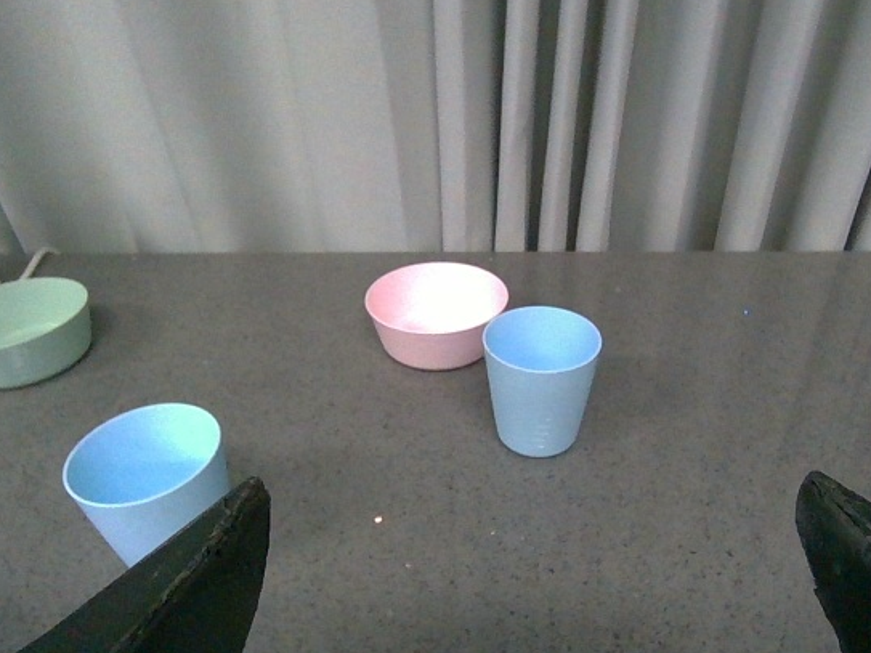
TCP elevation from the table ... 0.229 metres
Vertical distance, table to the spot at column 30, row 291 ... 0.036 metres
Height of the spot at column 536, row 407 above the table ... 0.049 metres
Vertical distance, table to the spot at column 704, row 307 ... 0.000 metres
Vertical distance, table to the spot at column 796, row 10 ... 0.238 metres
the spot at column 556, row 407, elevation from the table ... 0.049 metres
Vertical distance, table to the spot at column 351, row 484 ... 0.000 metres
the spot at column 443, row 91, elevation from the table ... 0.169 metres
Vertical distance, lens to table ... 0.304 metres
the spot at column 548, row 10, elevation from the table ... 0.236 metres
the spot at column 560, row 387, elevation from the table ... 0.065 metres
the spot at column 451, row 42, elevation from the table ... 0.212 metres
